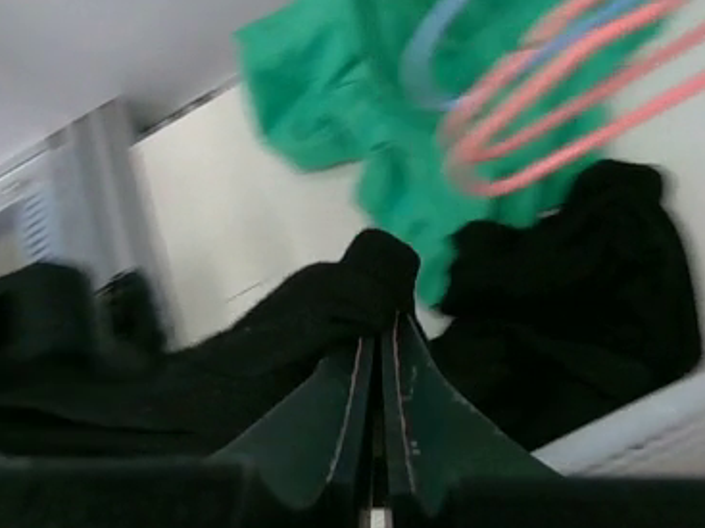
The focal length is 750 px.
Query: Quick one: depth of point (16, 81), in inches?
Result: About 27.5 inches from the camera.
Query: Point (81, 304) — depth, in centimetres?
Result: It's roughly 48.0 centimetres from the lens.
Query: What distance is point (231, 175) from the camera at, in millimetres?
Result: Estimated at 650 millimetres.
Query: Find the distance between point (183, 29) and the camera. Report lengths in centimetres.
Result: It's roughly 71.3 centimetres from the lens.
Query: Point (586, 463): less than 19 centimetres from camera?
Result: no
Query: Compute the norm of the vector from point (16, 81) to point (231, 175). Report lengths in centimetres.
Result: Somewhere around 23.2 centimetres.
